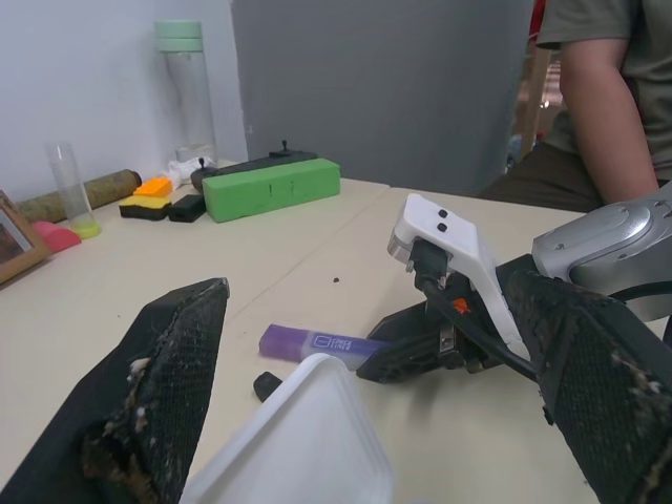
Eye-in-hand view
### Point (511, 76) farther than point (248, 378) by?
62 cm

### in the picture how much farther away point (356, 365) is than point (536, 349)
21 cm

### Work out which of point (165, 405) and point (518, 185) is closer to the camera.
point (165, 405)

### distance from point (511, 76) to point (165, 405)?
105 cm

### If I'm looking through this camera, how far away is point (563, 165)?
78 cm

